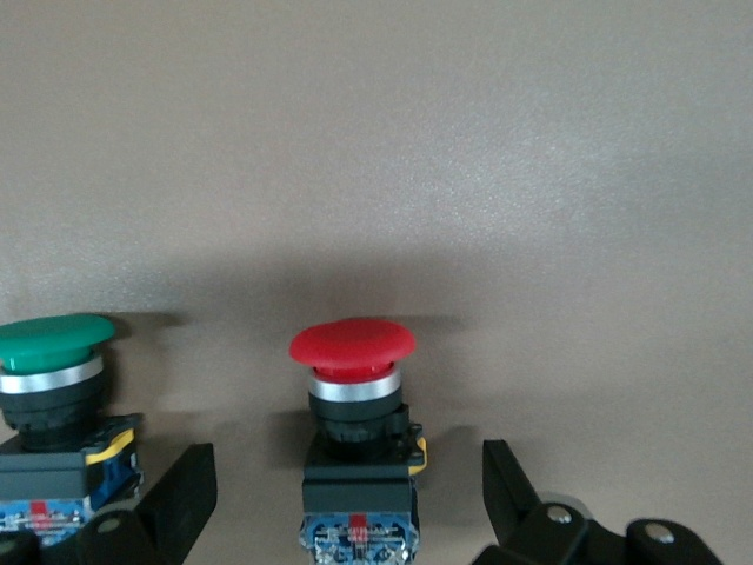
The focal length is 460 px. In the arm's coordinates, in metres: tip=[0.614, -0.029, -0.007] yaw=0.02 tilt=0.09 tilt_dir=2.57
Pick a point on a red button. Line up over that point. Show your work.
Red button: at (348, 352)
Spot straight below the gripper: (349, 450)
Gap right in the picture ≈ 0.004 m
Gap up in the picture ≈ 0.041 m
Picture right, in the arm's axes = (cos(yaw), sin(yaw)) = (cos(0.02), sin(0.02)) = (1.000, 0.020)
Picture up, in the arm's axes = (-sin(yaw), cos(yaw)) = (-0.020, 1.000)
Move = gap right · picture right + gap up · picture up = 0.004 · (1.000, 0.020) + 0.041 · (-0.020, 1.000) = (0.003, 0.041) m
New position = tip + move = (0.614, -0.029) + (0.003, 0.041) = (0.617, 0.012) m
Length of the move = √(0.003² + 0.041²) = 0.041 m
Lined up to begin with (within 0.02 m)? 0.041 ≥ 0.02, so no
